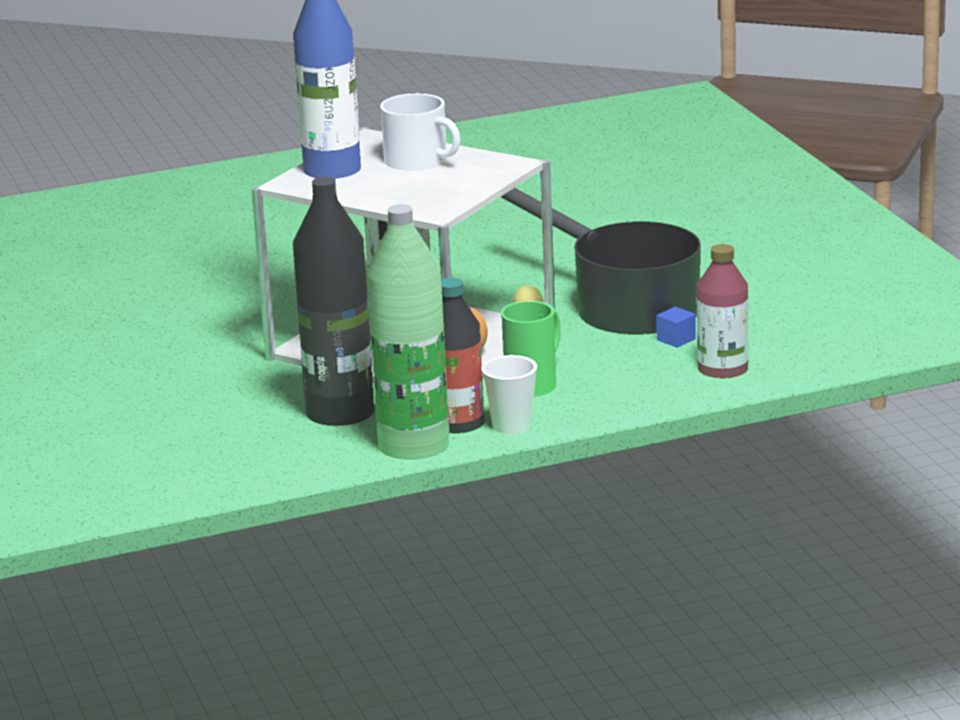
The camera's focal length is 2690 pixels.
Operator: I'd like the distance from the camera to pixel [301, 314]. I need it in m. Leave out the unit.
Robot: 3.32
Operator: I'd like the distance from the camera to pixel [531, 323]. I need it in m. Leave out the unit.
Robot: 3.37
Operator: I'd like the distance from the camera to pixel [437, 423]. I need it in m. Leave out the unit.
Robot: 3.27
